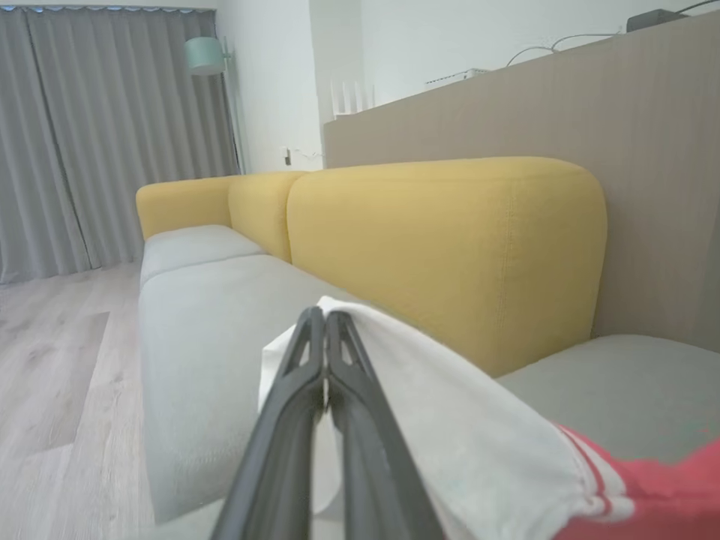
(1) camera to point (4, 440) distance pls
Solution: 94.7 cm or so.
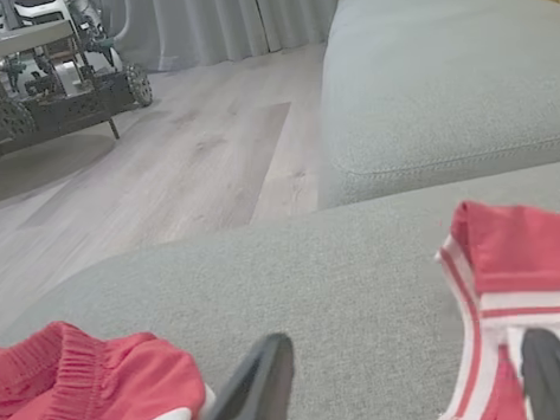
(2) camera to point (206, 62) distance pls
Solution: 391.7 cm or so.
